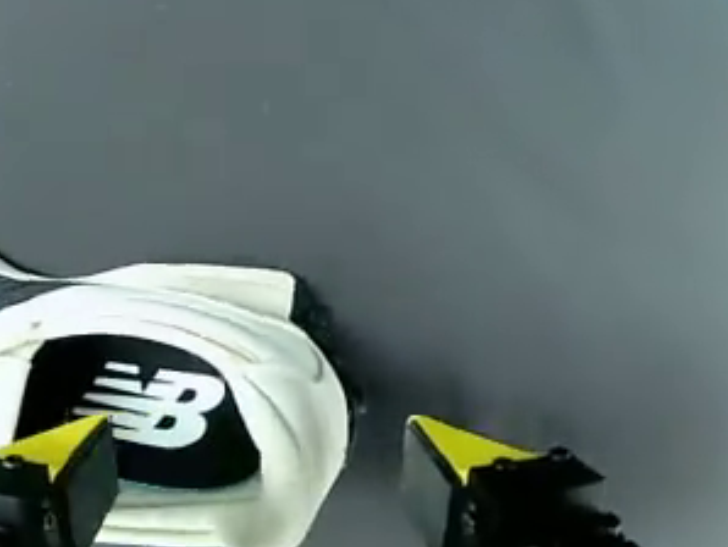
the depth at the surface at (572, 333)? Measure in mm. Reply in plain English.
Seen from the camera, the surface at (572, 333) lies at a depth of 249 millimeters.

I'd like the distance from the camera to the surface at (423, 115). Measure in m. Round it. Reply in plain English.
The range from the camera to the surface at (423, 115) is 0.22 meters.

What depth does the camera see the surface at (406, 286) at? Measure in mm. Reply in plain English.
From the lens, the surface at (406, 286) is about 227 millimeters away.

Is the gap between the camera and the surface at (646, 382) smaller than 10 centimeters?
No.

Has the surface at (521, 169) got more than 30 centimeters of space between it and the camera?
No.

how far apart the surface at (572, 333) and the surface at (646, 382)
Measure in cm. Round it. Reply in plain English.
In the real scene, the surface at (572, 333) and the surface at (646, 382) are separated by 7 centimeters, point to point.

